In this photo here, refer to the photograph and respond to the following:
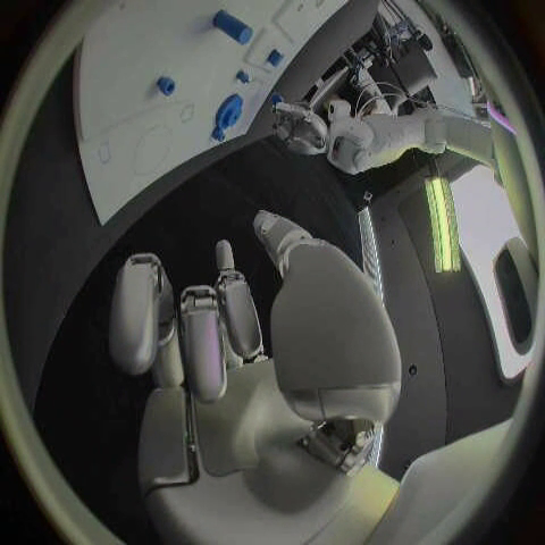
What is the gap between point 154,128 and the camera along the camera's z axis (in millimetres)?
119
